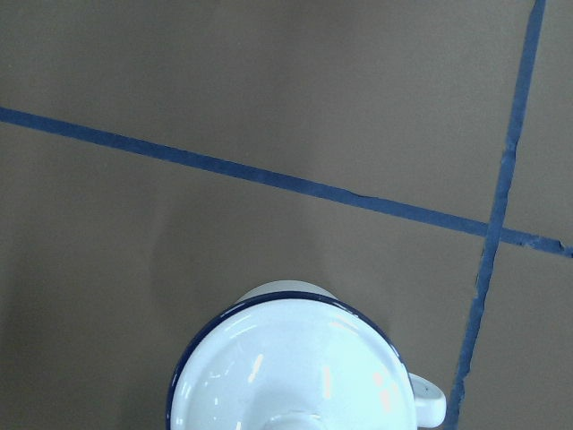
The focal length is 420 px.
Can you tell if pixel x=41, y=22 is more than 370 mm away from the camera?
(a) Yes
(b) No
b
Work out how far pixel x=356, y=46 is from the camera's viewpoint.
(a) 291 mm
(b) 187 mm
a
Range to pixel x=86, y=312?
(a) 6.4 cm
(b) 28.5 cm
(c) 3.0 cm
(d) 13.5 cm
b
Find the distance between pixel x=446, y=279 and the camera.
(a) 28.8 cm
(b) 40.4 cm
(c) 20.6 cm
a
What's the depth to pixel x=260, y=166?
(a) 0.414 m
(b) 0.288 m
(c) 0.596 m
b
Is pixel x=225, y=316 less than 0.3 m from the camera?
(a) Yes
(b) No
a
